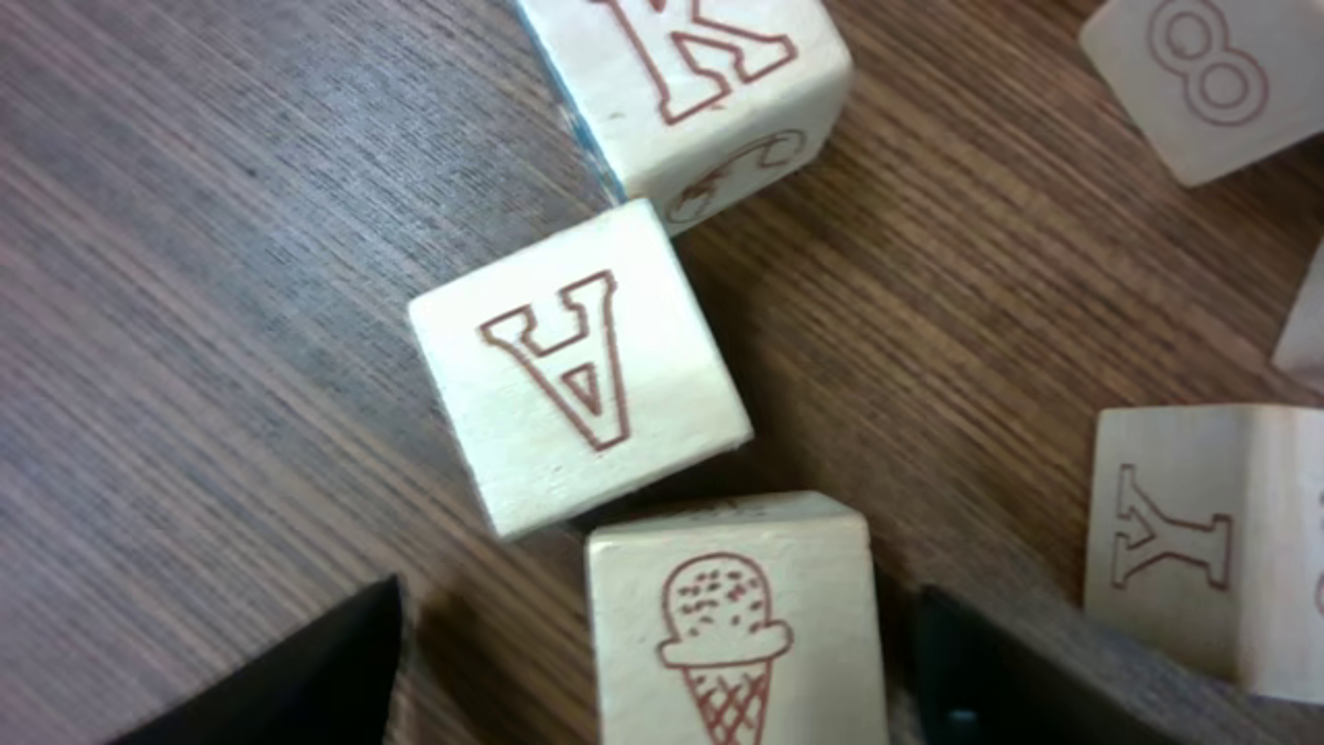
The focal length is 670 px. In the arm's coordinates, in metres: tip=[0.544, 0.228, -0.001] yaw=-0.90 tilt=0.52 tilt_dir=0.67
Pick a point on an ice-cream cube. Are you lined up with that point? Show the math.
Ice-cream cube: at (737, 619)
Where the gripper would land: (654, 616)
Error right in the picture ~ 0.009 m
Error up in the picture ~ 0.005 m
Picture right, in the arm's axes = (cos(yaw), sin(yaw)) = (cos(-0.90), sin(-0.90)) = (0.622, -0.783)
Picture up, in the arm's axes = (-sin(yaw), cos(yaw)) = (0.783, 0.622)
Move = error right * picture right + error up * picture up = 0.009 * (0.622, -0.783) + 0.005 * (0.783, 0.622) = (0.010, -0.004) m
New position = tip + move = (0.544, 0.228) + (0.010, -0.004) = (0.554, 0.224) m
Length of the move = sqrt(0.010**2 + (-0.004)**2) = 0.011 m
Lined up (within 0.02 m)? 0.011 < 0.02, so yes
